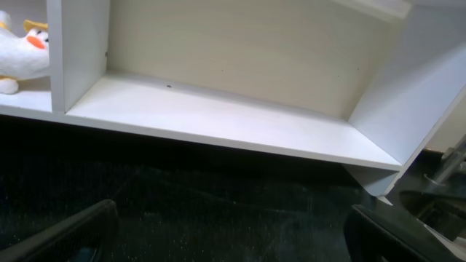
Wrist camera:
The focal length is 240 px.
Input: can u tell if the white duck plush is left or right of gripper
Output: left
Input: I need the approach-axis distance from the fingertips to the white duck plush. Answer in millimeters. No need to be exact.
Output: 186
